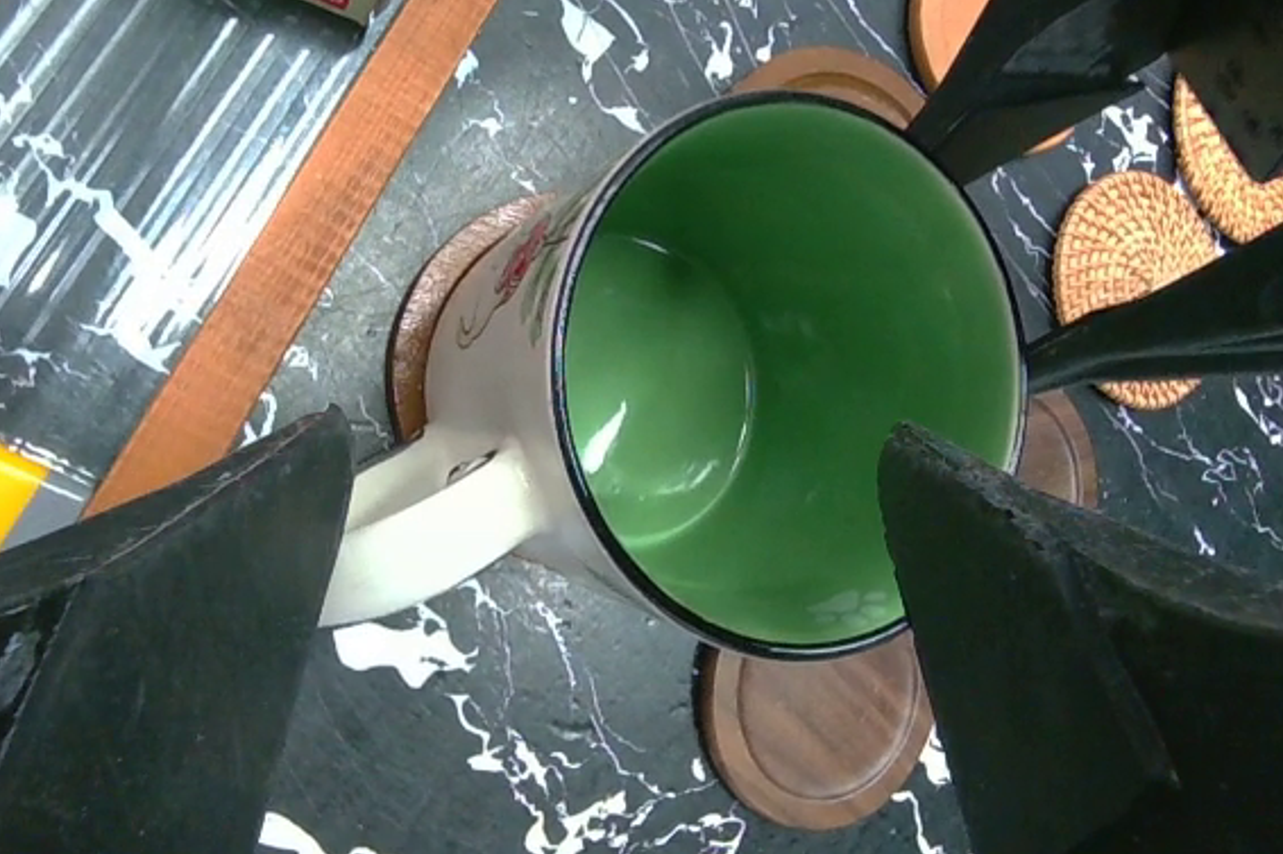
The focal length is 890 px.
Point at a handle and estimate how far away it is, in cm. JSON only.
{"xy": [420, 535], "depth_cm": 14.1}
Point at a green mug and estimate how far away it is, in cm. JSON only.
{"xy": [676, 370], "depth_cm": 24.7}
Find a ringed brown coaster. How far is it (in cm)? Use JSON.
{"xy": [1245, 207], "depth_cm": 39.3}
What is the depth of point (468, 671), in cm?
24.8
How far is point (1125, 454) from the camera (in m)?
0.356
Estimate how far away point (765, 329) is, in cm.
24.4
